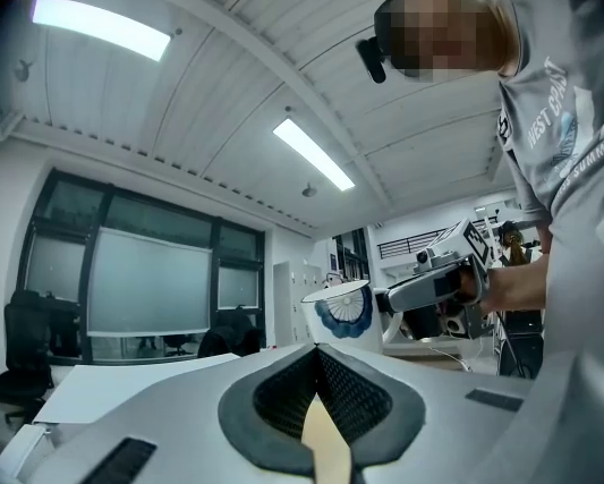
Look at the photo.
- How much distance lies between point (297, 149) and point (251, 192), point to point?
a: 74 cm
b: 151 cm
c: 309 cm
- b
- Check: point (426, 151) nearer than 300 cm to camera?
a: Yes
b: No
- a
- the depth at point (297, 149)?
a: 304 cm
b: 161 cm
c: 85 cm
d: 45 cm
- b
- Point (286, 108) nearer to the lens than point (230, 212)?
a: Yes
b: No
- a
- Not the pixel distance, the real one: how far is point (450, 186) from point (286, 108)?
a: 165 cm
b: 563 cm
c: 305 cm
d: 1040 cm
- c
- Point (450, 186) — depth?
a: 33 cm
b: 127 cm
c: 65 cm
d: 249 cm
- d
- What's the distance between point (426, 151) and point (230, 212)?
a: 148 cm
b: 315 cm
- b
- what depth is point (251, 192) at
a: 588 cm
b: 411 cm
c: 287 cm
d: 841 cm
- c
